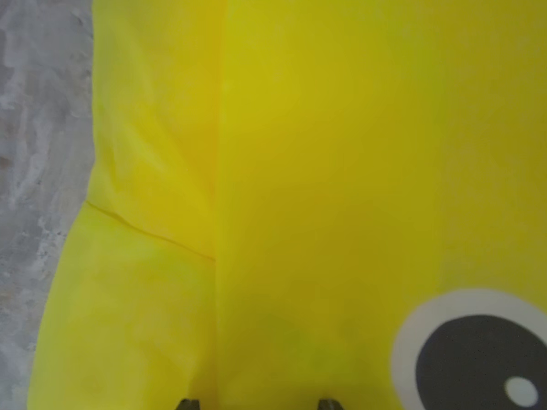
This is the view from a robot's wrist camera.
need distance pixel (538,242) to the point at (354,138)
Answer in cm. Tell me briefly.

Around 5.8 centimeters, point to point.

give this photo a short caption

yellow item with a cartoon eye

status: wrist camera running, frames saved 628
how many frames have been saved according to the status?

the status says 628 frames have been saved.

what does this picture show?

a close-up of a bright yellow, fabric-like item with a cartoonish black and white eye shape on it, lying on a mottled grey surface.

